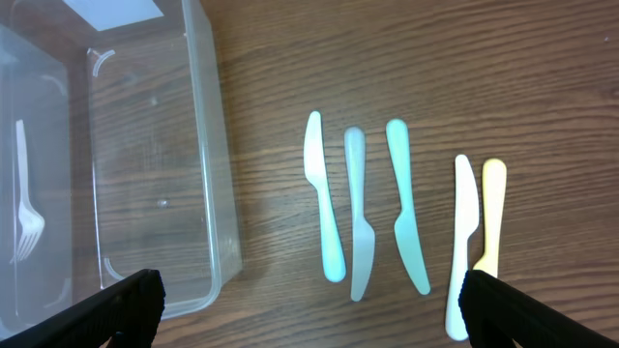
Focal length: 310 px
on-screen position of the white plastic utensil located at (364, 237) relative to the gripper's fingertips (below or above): Above.
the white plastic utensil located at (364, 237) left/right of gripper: Right.
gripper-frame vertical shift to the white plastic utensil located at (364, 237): 11.9 cm down.
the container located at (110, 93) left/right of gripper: Left.
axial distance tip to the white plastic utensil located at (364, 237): 18.8 cm.
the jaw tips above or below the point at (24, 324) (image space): Above.
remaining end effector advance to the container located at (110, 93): 30.5 cm.
